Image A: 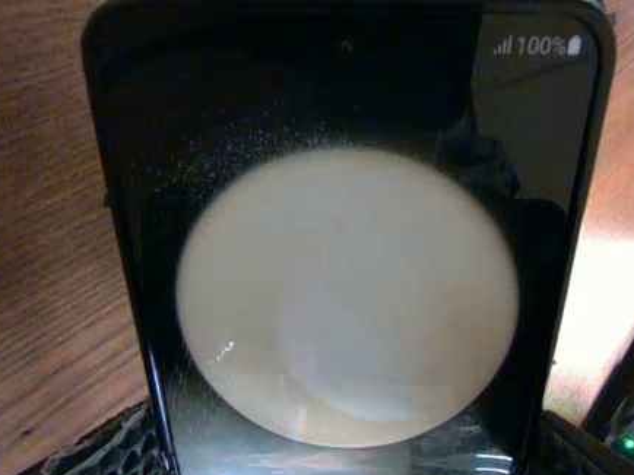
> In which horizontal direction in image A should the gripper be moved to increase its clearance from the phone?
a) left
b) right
a
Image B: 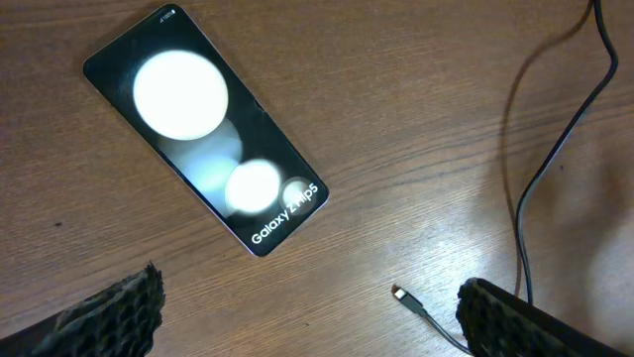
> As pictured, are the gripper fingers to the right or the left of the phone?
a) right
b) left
a
